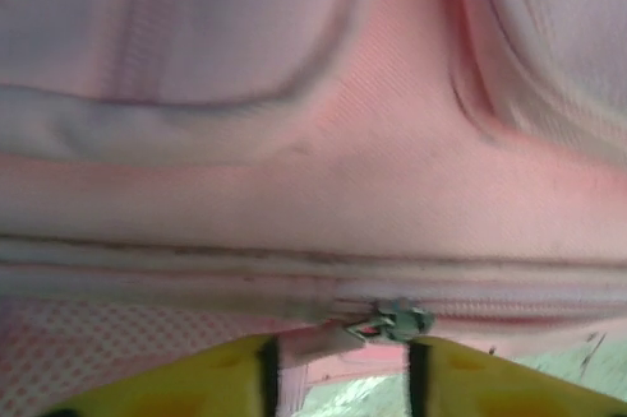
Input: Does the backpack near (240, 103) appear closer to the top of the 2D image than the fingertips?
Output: Yes.
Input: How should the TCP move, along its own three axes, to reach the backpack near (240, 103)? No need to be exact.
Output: It's 1 in to the left, 2 in up and 0 in forward.
